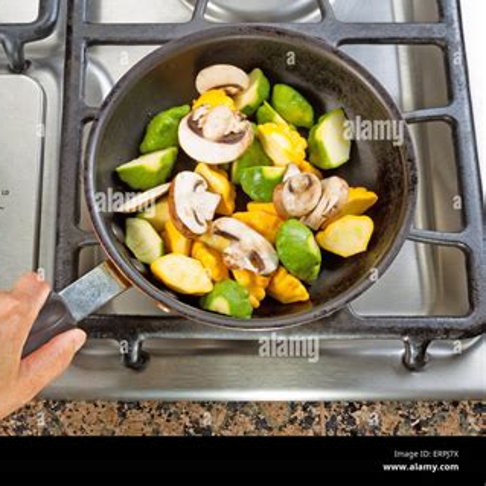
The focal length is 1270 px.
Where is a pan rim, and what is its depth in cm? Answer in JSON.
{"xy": [183, 305], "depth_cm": 91.4}
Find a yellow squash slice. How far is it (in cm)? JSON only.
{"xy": [182, 274], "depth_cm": 94.6}
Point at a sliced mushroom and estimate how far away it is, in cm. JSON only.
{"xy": [215, 134], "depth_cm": 98.2}
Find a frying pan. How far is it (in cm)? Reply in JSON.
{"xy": [177, 89], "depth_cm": 102.3}
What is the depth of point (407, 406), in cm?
97.9
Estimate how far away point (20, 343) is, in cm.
90.6
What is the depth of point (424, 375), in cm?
98.1
